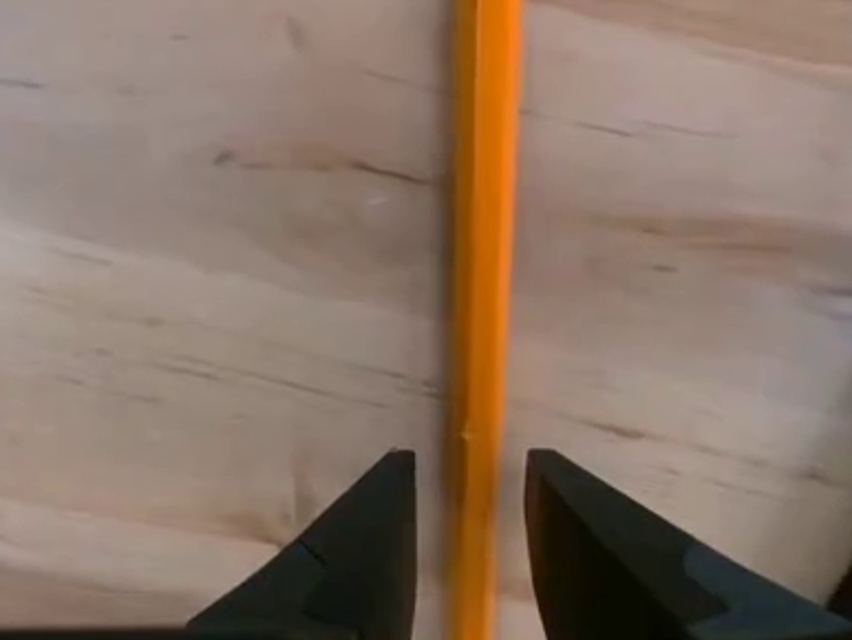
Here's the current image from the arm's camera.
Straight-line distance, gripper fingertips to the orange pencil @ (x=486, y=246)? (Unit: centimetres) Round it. 3 cm
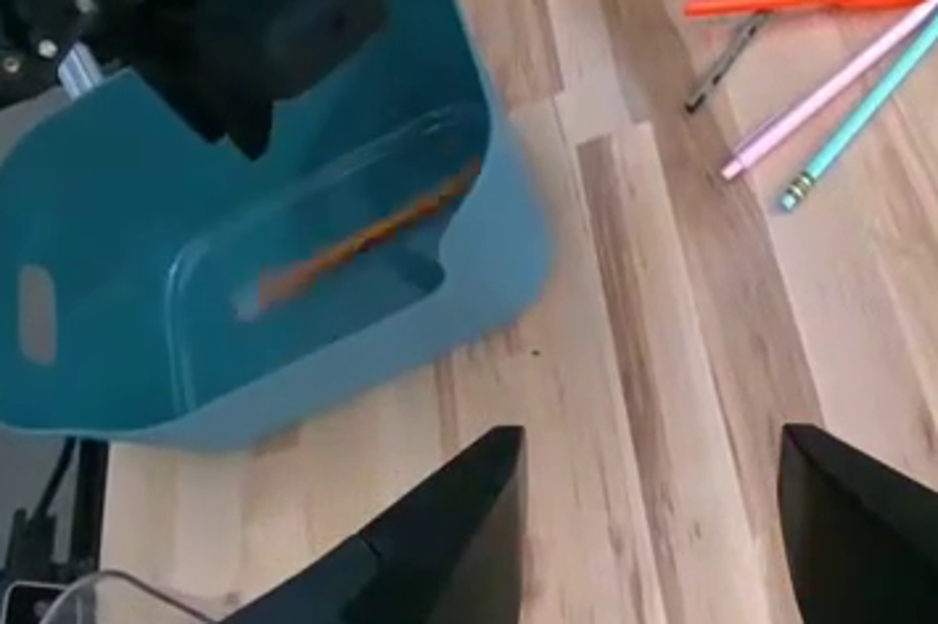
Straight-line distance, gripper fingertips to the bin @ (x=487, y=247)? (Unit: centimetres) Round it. 28 cm
